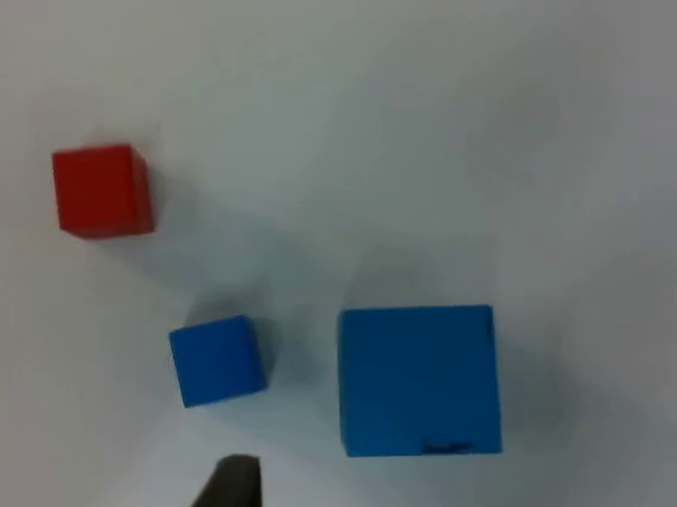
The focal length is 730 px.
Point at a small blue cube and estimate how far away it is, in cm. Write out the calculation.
Position in the image: (217, 359)
Endpoints: (176, 370), (259, 351)
Size in pixels = √((259 − 176)² + (370 − 351)²) = 85 px
Physical size ≈ 3.1 cm
Depth = focal length × physical size / size in pixels = 730 × 3.1 / 85 = 26.6 cm
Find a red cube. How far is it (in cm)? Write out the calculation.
Position in the image: (102, 190)
Endpoints: (55, 198), (150, 186)
Size in pixels = √((150 − 55)² + (198 − 186)²) = 96 px
Physical size ≈ 3.7 cm
Depth = focal length × physical size / size in pixels = 730 × 3.7 / 96 = 28.1 cm
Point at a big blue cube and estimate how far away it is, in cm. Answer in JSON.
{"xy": [420, 379], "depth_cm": 23.8}
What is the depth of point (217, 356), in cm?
26.1
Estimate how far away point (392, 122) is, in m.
0.300
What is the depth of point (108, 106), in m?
0.302
